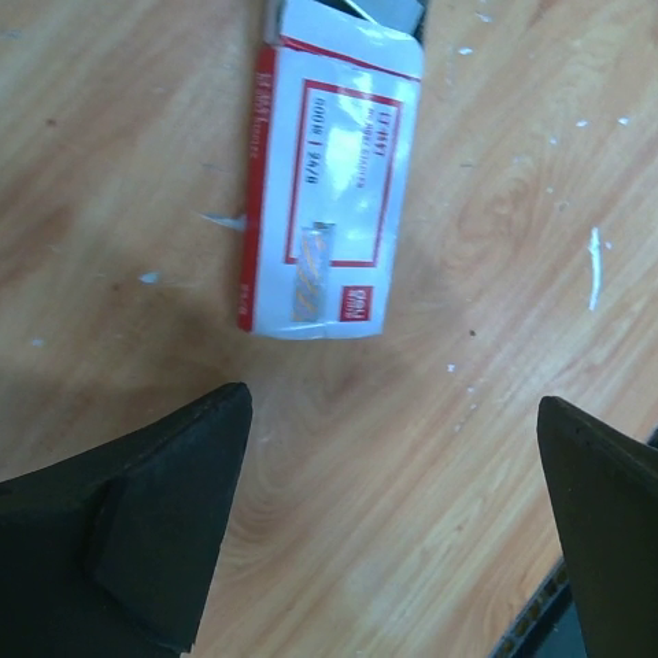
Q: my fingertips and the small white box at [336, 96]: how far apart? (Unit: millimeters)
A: That's about 79 mm.
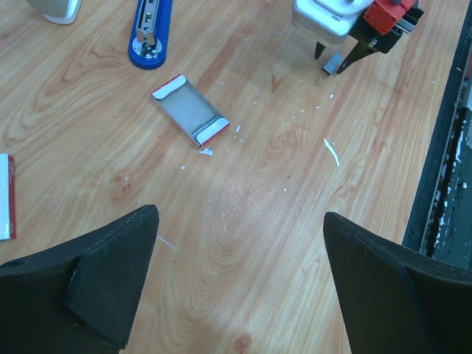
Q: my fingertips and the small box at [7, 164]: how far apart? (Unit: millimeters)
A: That's about 202 mm.
